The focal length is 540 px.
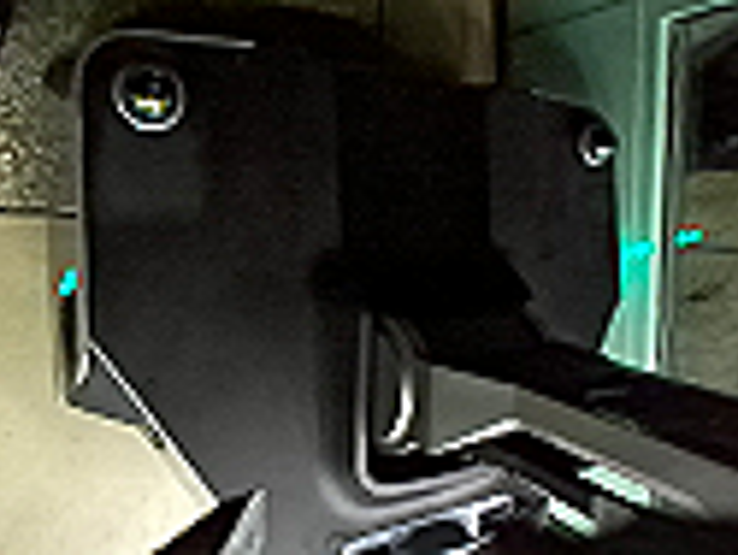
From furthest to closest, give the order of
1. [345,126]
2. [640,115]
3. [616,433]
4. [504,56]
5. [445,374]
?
[504,56] > [640,115] > [345,126] > [445,374] > [616,433]

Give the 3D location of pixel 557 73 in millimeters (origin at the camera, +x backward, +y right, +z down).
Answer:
(-821, 281, -305)

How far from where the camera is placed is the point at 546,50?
83.7 cm

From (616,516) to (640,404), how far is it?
76 mm

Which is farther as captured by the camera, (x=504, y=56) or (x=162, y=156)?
(x=504, y=56)

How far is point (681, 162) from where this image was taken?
775 millimetres

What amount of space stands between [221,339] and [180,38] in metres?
0.243

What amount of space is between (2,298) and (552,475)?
62.6 centimetres

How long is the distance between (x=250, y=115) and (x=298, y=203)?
0.083 m

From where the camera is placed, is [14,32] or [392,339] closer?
[392,339]

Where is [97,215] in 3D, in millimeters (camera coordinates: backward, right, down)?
(-383, -200, -46)

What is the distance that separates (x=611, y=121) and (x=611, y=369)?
465 millimetres

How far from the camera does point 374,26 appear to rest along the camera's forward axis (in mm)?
810

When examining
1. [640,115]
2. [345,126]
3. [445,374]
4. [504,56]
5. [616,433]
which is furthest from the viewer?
[504,56]

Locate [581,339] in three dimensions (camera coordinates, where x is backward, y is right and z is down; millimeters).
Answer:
(-671, 258, 76)

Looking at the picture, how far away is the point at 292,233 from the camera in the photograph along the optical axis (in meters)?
0.460

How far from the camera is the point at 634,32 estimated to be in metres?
0.718

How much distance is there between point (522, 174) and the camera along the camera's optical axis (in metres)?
0.616

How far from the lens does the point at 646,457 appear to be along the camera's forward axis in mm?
311

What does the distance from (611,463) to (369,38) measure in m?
0.688

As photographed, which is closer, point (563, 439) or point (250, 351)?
point (563, 439)

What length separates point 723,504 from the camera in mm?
275

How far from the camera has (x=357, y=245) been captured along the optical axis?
493mm
